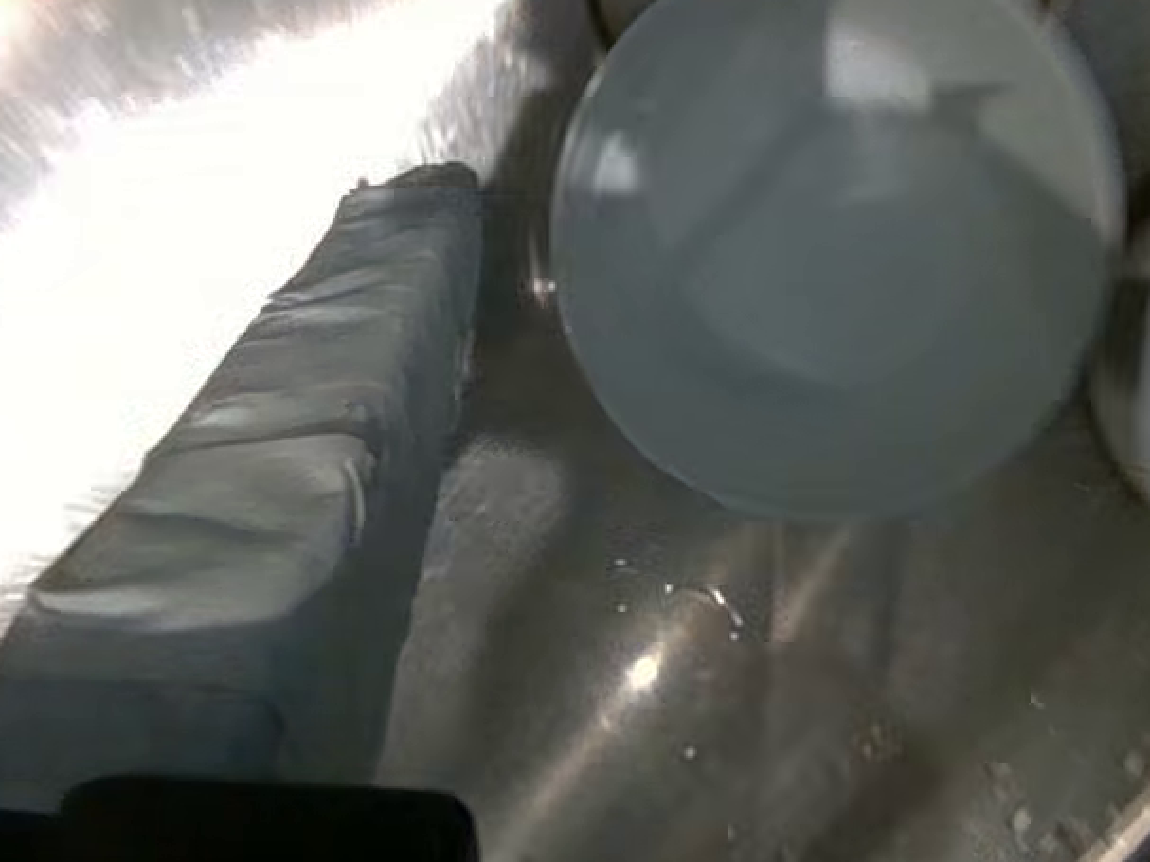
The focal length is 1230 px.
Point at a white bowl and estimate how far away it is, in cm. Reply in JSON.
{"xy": [842, 173], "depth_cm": 28.6}
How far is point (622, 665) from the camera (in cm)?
30.2
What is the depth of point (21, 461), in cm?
26.4
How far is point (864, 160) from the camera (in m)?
0.286
